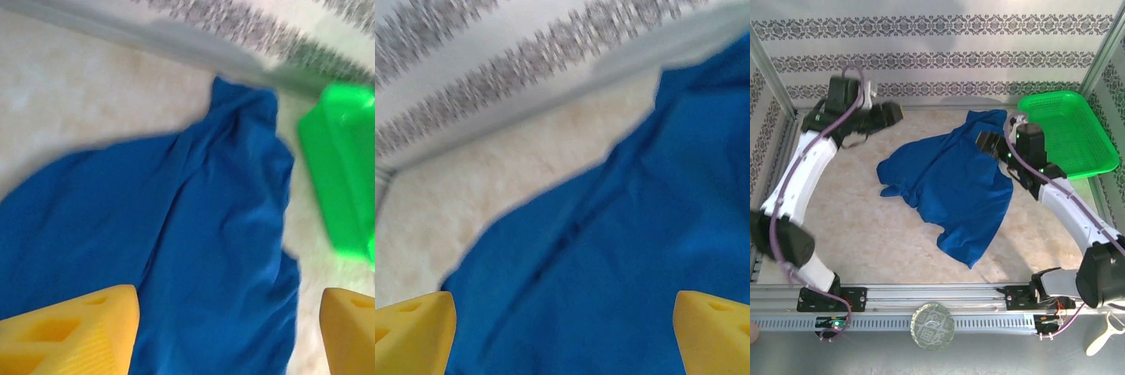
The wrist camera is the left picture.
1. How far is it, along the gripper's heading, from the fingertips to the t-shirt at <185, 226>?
11.5 in
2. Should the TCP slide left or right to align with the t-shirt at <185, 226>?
left
